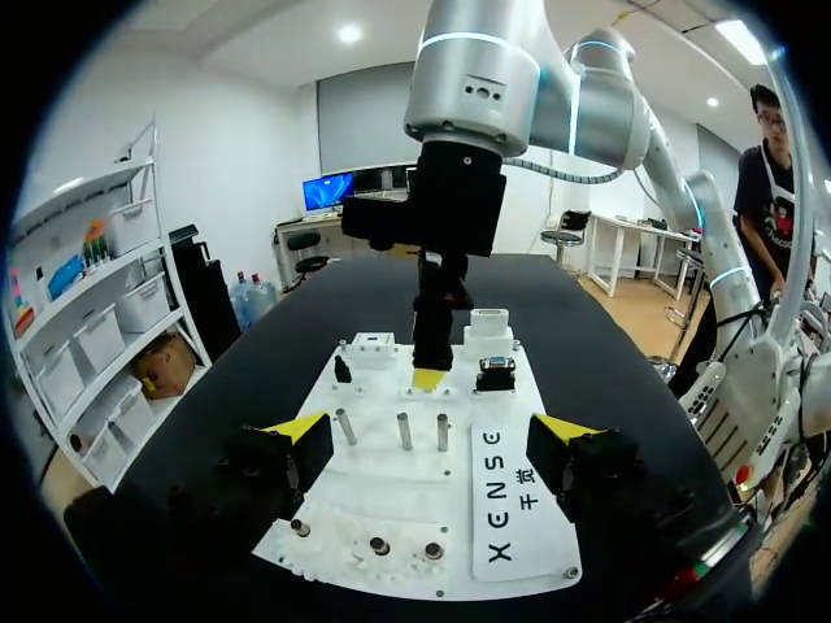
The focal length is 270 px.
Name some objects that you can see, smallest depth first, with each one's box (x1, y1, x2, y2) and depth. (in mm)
metal peg: [370, 537, 390, 556], 107 mm
white assembly board: [253, 345, 582, 601], 177 mm
metal peg: [438, 414, 449, 452], 204 mm
metal peg: [397, 413, 413, 450], 213 mm
black connector: [335, 356, 352, 383], 277 mm
black stool: [540, 210, 591, 266], 1956 mm
white desk: [587, 213, 697, 300], 2003 mm
black stool: [283, 231, 330, 293], 2085 mm
white desk: [275, 213, 341, 287], 2570 mm
computer monitor: [304, 173, 354, 212], 2691 mm

